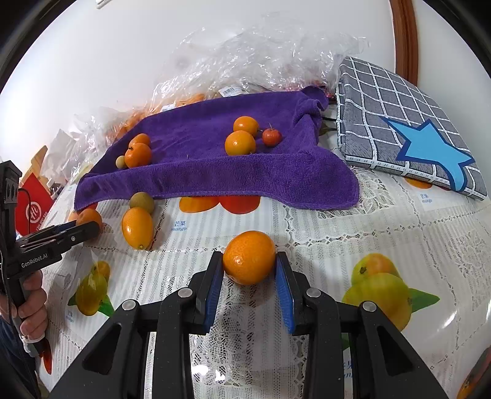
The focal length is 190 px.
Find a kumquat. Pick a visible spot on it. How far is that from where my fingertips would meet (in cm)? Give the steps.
Where the fingertips would meet: at (250, 260), depth ≈ 12.9 cm
Kumquat: at (249, 257), depth ≈ 9.9 cm
Ahead = object depth − fingertip depth = 9.9 − 12.9 = -3.0 cm
Right of the fingertips ≈ -0.1 cm
Down from the fingertips ≈ -1.0 cm
Distance = √(ahead² + right² + down²) = √((-3.0)² + (-0.1)² + (-1.0)²) = 3.2 cm
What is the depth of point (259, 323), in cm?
10.1
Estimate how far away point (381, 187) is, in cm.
15.0
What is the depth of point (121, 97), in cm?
42.4
